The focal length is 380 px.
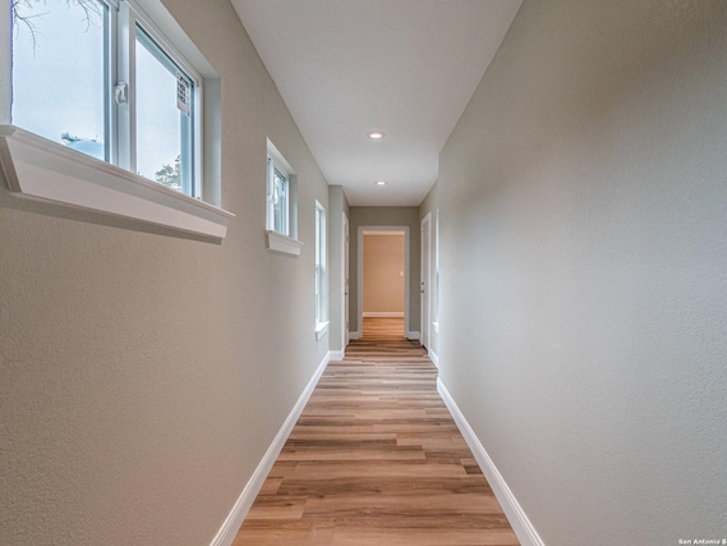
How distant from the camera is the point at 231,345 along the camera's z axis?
173 centimetres

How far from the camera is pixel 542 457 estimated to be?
1.48m

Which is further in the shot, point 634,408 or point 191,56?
point 191,56

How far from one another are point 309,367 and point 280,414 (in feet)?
3.88

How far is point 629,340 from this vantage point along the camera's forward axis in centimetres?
96

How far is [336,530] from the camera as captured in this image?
1.82m

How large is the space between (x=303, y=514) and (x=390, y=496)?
466 mm

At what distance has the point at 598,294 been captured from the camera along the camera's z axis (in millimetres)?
1101

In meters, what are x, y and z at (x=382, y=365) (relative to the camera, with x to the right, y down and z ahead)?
(0.26, 1.23, 5.09)

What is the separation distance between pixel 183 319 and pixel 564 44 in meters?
1.62

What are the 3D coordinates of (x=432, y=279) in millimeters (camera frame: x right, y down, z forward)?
(958, 88, 5233)

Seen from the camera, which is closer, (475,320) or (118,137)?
(118,137)

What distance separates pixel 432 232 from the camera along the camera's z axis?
547 cm

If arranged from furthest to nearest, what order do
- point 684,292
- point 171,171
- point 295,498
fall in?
point 295,498
point 171,171
point 684,292

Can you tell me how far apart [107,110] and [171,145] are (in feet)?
1.18

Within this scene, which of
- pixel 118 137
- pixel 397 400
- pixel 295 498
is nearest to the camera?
pixel 118 137

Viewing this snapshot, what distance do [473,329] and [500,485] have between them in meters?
0.93

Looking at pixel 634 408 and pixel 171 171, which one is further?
pixel 171 171

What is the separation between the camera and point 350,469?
2355 millimetres

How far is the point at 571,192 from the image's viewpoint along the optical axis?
4.13 ft

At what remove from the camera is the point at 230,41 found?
1.73 meters

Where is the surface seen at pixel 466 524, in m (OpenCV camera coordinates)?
(0.50, 1.22, 1.83)

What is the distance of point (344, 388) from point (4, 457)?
3502 millimetres
